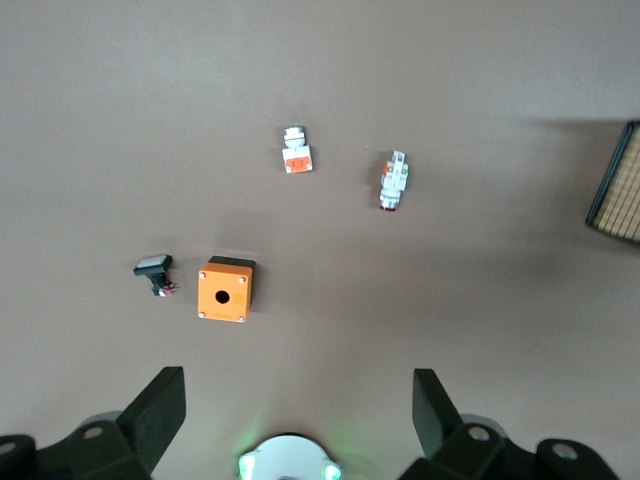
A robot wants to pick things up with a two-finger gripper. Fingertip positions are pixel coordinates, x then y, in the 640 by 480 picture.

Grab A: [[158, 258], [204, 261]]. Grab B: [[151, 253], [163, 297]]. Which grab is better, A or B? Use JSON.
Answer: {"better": "B", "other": "finger_hits_object"}

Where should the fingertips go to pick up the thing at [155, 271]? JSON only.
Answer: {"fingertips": [[128, 271], [179, 277]]}

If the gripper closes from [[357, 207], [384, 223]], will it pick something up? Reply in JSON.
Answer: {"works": false, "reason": "misses"}

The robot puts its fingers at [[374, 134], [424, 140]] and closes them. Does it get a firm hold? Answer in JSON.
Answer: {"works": false, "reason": "misses"}

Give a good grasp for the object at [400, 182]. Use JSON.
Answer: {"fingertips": [[374, 177], [408, 183]]}

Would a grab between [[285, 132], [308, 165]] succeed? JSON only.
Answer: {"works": false, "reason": "finger_hits_object"}

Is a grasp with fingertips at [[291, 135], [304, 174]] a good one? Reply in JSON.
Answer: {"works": false, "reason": "finger_hits_object"}

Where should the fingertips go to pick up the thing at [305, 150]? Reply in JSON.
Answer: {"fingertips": [[277, 152], [316, 145]]}

